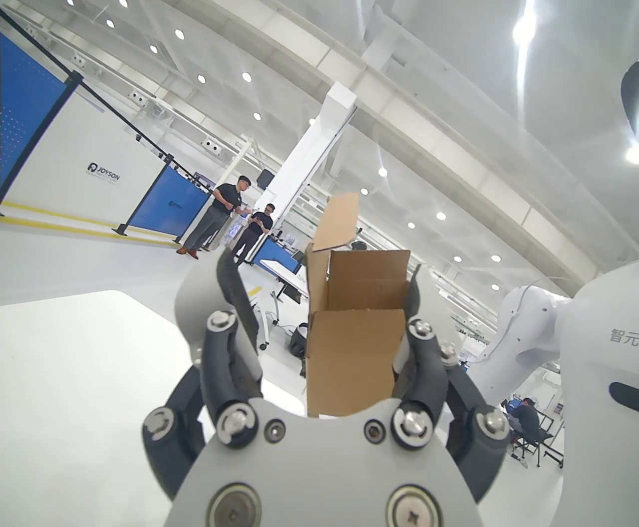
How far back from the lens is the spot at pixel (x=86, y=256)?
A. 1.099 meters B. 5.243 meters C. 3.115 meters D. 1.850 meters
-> D
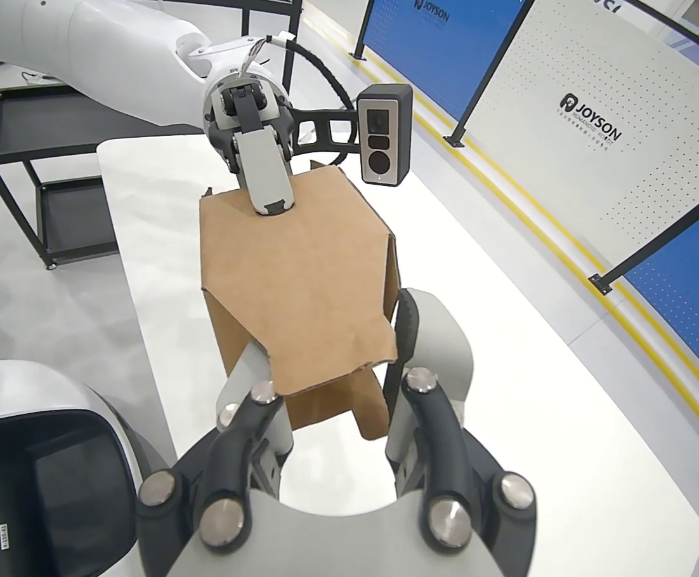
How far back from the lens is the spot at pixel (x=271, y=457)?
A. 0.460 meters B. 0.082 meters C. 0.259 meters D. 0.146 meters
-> B
